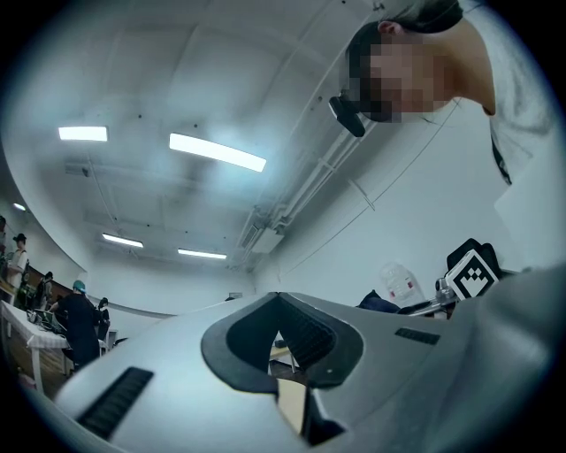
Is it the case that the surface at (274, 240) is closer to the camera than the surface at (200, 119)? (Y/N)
N
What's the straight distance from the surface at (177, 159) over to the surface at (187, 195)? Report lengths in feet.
They're about 2.5 ft apart.
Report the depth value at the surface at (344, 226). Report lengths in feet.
I'd say 6.5 ft.
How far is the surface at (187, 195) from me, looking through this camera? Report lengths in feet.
Somewhere near 7.8 ft.
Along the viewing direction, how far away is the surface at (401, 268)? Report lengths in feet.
About 3.4 ft.
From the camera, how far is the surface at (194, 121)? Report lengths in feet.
It's 5.2 ft away.
